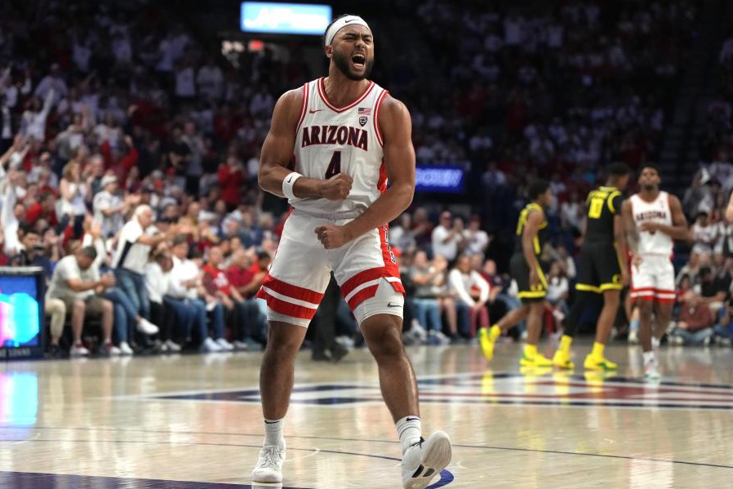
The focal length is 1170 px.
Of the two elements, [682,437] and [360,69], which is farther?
[682,437]

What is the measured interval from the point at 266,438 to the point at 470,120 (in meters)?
21.9

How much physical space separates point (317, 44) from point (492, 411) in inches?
831

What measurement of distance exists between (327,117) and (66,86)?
16240 mm

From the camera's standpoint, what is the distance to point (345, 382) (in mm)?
10386

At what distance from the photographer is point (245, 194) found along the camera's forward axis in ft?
65.7

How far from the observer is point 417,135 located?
989 inches

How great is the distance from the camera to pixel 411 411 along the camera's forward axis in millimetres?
4835

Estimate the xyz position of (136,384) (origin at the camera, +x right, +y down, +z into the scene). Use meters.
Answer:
(-1.97, 1.20, 10.04)

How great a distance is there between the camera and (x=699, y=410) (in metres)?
7.99

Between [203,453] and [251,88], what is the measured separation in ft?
62.4

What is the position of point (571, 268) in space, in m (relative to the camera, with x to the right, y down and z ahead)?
(3.63, 0.42, 20.65)

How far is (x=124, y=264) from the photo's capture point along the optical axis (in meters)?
14.7

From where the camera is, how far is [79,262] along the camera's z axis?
45.3ft

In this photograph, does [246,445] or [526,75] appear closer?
[246,445]

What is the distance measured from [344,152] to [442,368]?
7.36 m

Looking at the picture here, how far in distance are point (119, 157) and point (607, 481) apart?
561 inches

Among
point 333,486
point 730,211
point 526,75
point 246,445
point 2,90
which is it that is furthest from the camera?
point 526,75

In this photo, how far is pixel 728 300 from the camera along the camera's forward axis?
17790mm

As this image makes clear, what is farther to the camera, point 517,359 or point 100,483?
point 517,359

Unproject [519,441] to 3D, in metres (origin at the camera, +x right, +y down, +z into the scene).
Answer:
(0.83, 1.06, 6.31)

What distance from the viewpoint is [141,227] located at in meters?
14.9

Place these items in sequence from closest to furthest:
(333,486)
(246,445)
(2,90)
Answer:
(333,486), (246,445), (2,90)
